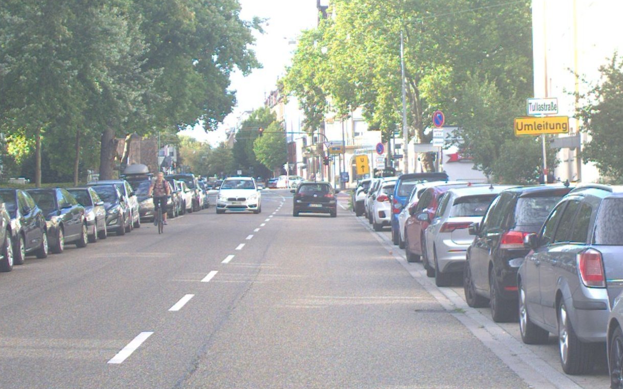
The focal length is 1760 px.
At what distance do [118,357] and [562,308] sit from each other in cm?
389

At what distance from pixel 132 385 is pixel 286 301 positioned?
31.3 feet

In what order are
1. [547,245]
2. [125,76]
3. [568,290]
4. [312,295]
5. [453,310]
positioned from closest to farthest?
1. [568,290]
2. [547,245]
3. [453,310]
4. [312,295]
5. [125,76]

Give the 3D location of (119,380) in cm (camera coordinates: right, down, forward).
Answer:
(-148, 142, 1351)

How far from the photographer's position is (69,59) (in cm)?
6343

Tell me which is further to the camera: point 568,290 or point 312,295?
point 312,295

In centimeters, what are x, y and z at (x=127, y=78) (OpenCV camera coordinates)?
(-731, -461, 6989)

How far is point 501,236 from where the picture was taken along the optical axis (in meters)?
20.8

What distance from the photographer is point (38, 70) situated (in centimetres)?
6322

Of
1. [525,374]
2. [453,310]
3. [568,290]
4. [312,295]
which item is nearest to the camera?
[568,290]

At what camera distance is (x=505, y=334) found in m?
17.9

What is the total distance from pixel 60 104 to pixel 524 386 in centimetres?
5222

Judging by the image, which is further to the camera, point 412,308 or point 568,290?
point 412,308

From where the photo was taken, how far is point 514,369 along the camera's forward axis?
14690mm

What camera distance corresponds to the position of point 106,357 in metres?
15.3

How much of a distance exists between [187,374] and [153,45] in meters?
63.7

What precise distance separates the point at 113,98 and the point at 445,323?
4700 cm

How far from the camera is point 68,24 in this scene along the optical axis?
5185cm

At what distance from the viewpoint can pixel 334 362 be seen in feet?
49.7

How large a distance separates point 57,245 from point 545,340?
67.4 ft

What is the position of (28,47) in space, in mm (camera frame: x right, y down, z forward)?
(-10395, -5347, 64444)

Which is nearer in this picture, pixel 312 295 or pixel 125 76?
pixel 312 295

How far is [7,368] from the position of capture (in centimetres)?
1427
